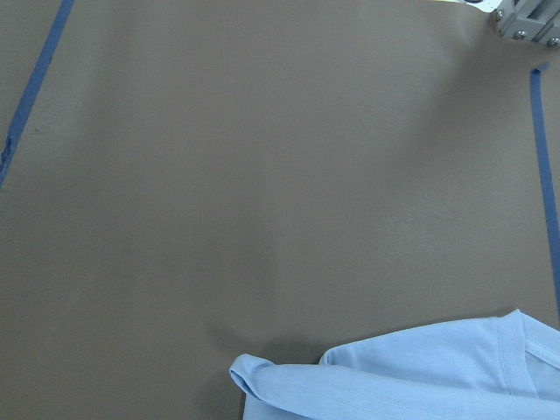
Operator: Is the spot at (276, 380) nearer the camera than the spot at (76, 187), or is it the reverse? Tell me briefly.
Robot: The spot at (276, 380), by the look of it.
Operator: Is the spot at (503, 56) nearer the camera than the spot at (270, 248), or is it the reverse? Tell me briefly.
Robot: The spot at (270, 248), by the look of it.
Operator: What's the camera depth reading for the spot at (195, 325)? Tell me briefly.
Robot: 0.255 meters.
Operator: How much is the distance from the spot at (195, 325) to the spot at (270, 248)? Tell me briefly.
Robot: 0.070 meters or so.
Operator: Estimate the camera's range to the spot at (437, 367). Tell me briefly.
Robot: 0.261 meters, roughly.
Operator: How far are the spot at (76, 187) and the spot at (503, 56) from each other? Tell me briefly.
Robot: Around 0.372 meters, point to point.
